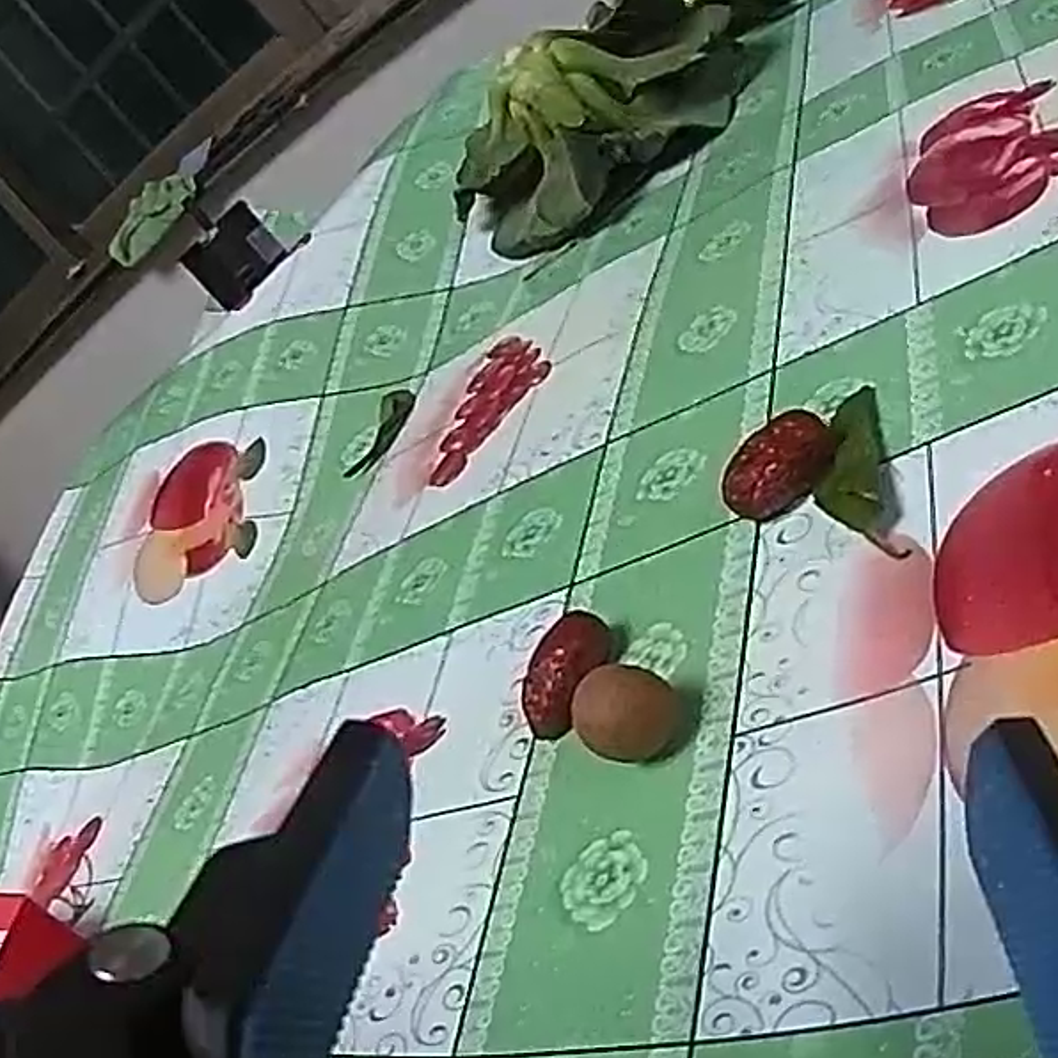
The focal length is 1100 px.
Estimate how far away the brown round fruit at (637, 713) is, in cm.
23.4
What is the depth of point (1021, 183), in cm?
30.5
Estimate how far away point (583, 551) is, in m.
0.308
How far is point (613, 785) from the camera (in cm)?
23.3
